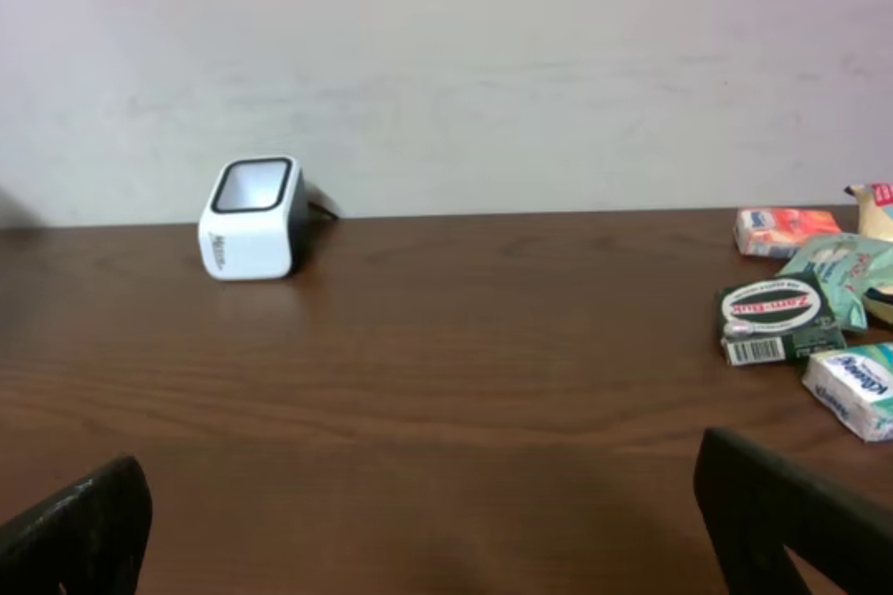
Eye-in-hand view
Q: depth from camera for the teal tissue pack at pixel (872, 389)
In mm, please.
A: 296 mm.
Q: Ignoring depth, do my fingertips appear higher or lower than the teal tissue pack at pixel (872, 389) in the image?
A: Lower.
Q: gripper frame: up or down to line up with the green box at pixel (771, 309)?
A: Down.
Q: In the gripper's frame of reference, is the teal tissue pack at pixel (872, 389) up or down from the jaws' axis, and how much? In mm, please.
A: 99 mm down.
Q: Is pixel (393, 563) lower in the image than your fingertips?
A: Yes.
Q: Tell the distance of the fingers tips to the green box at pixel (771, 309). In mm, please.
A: 359 mm.
